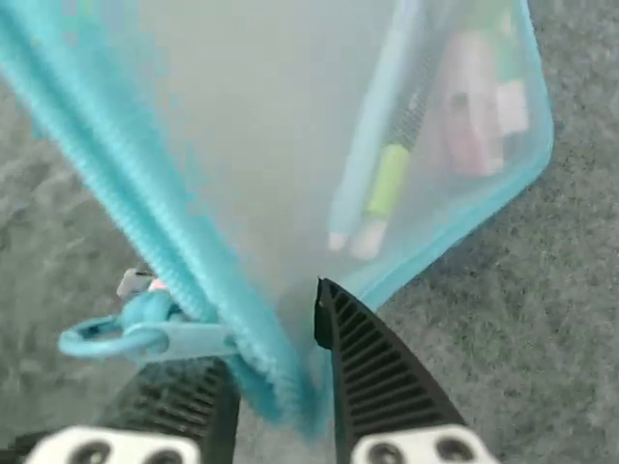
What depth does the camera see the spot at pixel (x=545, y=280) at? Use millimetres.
218 millimetres.
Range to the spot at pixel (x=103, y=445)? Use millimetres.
66 millimetres.
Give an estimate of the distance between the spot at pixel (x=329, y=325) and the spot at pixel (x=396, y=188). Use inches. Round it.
4 inches.
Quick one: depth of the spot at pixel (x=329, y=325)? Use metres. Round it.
0.10 metres.
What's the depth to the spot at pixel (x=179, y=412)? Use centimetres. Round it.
8 centimetres.
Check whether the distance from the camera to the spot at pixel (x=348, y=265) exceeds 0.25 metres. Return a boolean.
False
